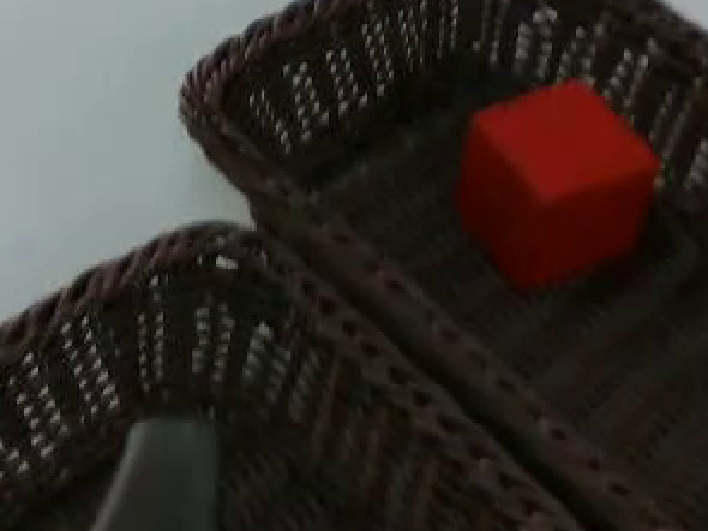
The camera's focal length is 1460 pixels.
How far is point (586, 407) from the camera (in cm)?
52.0
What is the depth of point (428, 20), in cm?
62.6
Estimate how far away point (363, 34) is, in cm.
60.6
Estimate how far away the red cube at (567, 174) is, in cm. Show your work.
True size ≈ 7.2 cm
Edges: (467, 225), (638, 139)
Size in the image = √((638 − 467)² + (225 − 139)²) = 191 px
Distance from the camera = focal length × true size / size in the image = 1460 × 7.2 / 191 = 55.0 cm
